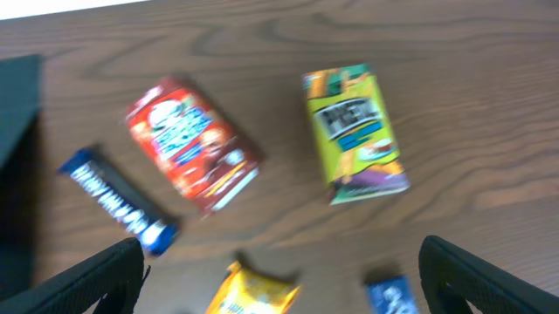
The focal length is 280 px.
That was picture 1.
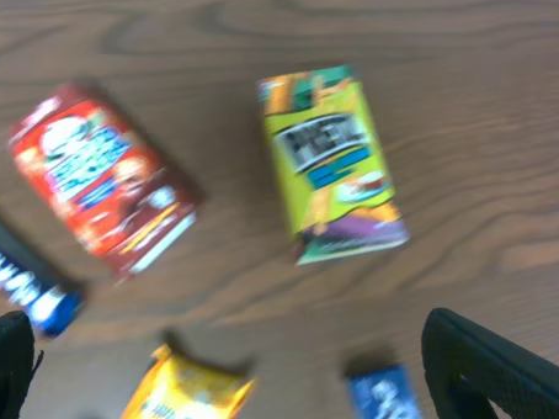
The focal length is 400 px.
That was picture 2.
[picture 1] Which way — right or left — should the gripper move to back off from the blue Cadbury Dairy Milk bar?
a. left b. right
b. right
